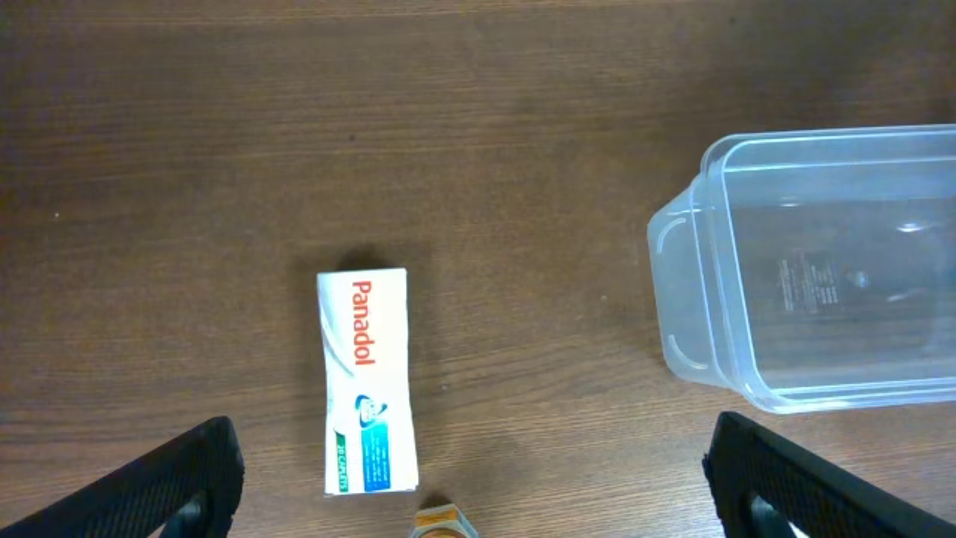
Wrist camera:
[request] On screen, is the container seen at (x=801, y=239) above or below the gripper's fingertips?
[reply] The container seen at (x=801, y=239) appears above the gripper's fingertips in the picture.
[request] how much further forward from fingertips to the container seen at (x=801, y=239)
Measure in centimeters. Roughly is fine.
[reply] About 24 centimeters, forward only.
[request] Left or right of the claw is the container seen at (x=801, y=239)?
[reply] Right, I think.
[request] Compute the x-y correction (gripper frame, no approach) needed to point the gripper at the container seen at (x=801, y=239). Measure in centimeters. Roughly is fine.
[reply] Move the gripper 22 centimeters to the right and 6 centimeters down.
